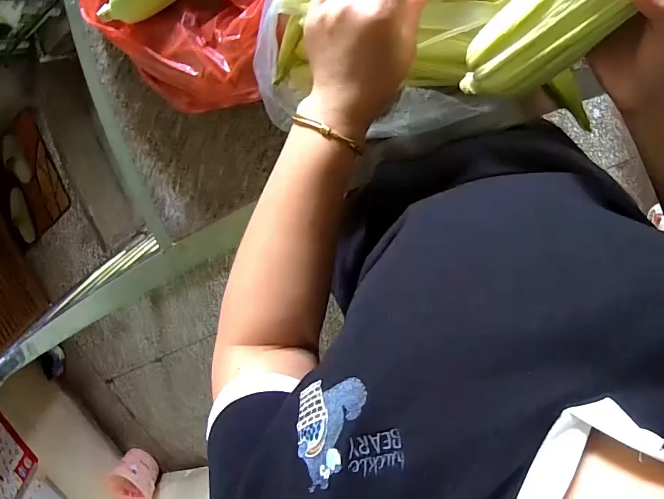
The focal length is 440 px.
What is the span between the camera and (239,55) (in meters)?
0.355

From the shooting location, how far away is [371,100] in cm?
28.4

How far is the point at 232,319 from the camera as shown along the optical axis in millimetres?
314

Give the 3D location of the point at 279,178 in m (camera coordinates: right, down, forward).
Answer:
(-0.039, -0.051, 0.313)

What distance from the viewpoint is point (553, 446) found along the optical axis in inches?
5.22

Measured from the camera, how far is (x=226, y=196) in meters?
0.502

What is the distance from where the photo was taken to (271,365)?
28.4 centimetres

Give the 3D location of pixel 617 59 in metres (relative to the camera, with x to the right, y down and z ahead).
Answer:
(0.180, -0.130, 0.223)

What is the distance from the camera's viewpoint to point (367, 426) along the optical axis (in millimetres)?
155

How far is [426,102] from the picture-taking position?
37.6 centimetres

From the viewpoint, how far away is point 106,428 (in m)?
1.831

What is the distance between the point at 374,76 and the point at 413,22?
58 millimetres

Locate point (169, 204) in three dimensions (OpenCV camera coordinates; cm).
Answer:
(-20.4, -5.4, 51.6)
